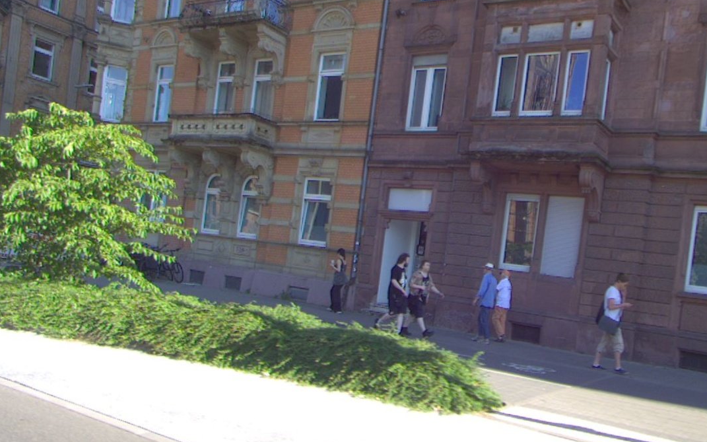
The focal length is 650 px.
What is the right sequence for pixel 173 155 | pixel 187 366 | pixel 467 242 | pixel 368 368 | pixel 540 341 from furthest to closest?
pixel 173 155 > pixel 467 242 > pixel 540 341 > pixel 187 366 > pixel 368 368

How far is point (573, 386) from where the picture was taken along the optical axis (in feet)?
32.4

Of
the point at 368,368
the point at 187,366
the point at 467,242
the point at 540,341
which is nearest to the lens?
the point at 368,368

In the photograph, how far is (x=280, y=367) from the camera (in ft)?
27.6

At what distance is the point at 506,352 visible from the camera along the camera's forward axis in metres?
13.4

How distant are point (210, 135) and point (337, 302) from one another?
24.9 ft

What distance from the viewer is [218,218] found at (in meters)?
22.9

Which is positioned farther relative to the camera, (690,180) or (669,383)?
(690,180)

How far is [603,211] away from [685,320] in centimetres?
299

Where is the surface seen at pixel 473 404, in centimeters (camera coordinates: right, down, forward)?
(138, 204, 728)

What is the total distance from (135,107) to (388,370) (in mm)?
21225

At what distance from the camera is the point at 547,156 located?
47.0 ft

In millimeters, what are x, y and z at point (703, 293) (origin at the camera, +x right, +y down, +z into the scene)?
(7705, 1493, 13430)

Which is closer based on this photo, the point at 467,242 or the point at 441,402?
the point at 441,402

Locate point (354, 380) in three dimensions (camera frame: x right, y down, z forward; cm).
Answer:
(2, 185, 780)

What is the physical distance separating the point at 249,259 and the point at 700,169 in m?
14.0

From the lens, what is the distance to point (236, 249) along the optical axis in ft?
73.4

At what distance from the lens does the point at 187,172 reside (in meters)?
24.1

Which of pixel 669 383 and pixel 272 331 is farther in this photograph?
pixel 669 383

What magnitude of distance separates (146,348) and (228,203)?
13.8 meters

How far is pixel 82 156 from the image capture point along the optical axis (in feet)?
40.4

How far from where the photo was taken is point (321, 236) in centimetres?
2054

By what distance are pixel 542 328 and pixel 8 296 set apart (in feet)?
35.4
